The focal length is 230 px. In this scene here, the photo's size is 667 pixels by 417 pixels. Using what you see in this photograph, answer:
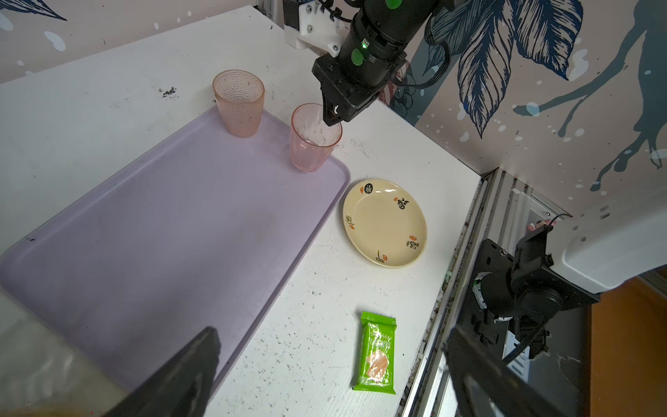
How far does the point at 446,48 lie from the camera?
1.499 ft

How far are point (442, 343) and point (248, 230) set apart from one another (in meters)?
0.32

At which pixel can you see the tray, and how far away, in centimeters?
(162,235), 30.8 centimeters

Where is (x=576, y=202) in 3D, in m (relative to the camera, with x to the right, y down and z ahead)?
(0.541, -0.001, 0.520)

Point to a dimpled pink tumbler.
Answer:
[239,103]

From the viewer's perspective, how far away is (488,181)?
0.56m

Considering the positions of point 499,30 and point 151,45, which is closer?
point 499,30

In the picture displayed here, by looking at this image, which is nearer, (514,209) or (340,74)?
(340,74)

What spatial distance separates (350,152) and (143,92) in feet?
1.23

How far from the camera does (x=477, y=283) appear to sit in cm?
38.1

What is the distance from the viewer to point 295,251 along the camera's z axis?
0.34 metres

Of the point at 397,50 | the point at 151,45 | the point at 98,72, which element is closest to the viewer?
the point at 397,50

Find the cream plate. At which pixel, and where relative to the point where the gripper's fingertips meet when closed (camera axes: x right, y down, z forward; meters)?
(384, 223), offset (0.090, -0.018, 0.311)

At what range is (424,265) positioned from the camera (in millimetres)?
391

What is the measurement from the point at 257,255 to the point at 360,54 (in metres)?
0.26

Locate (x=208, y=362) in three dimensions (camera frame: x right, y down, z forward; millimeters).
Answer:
(-46, 55, 87)

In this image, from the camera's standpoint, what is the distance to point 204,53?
1.591ft

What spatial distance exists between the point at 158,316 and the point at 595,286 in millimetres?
487

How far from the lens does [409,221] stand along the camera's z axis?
0.42m

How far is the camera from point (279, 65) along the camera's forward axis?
20.81 inches
